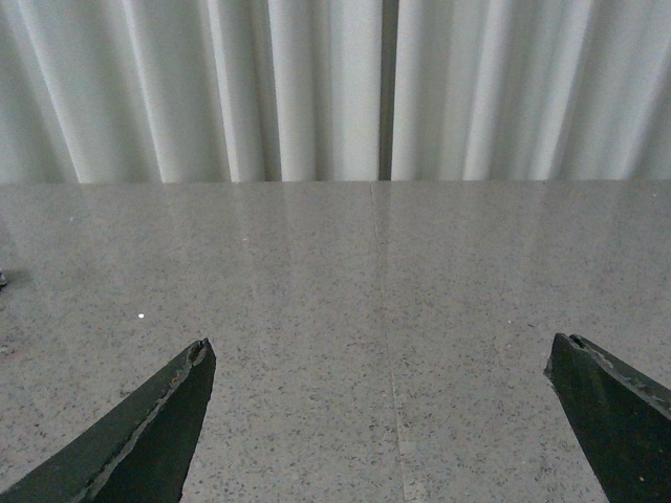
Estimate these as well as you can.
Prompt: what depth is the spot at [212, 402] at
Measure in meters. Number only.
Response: 0.290

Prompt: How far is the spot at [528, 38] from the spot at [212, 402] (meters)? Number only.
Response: 0.626

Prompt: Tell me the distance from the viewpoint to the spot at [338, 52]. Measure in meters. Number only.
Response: 0.605

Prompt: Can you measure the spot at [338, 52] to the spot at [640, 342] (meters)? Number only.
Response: 0.516

